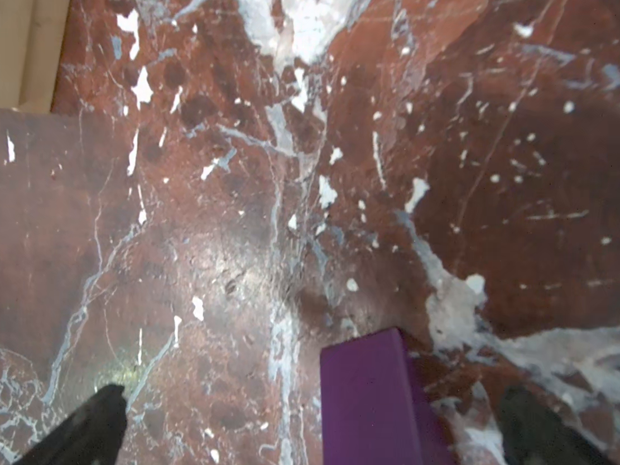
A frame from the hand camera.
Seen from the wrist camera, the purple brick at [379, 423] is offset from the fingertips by 21 mm right.
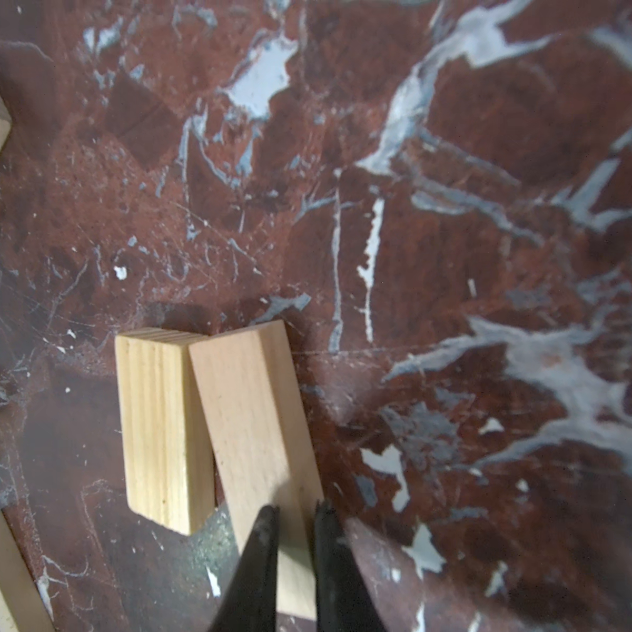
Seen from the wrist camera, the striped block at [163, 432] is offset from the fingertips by 39 mm left.
